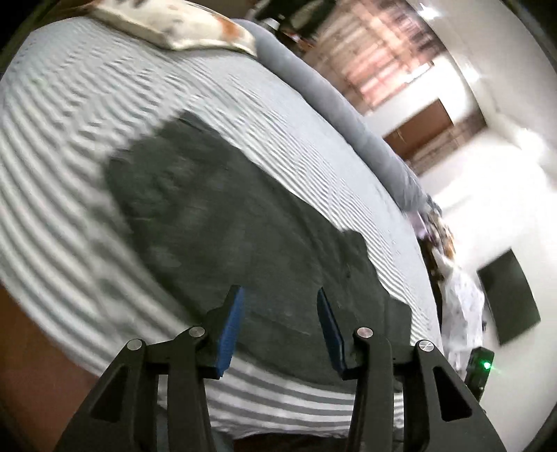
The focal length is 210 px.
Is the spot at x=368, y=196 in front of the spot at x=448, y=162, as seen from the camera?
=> yep
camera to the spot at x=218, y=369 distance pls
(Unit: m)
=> Looks like 0.060 m.
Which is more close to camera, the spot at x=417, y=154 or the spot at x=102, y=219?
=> the spot at x=102, y=219
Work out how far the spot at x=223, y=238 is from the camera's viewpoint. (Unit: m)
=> 0.170 m or so.
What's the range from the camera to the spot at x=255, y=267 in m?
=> Around 0.183 m.
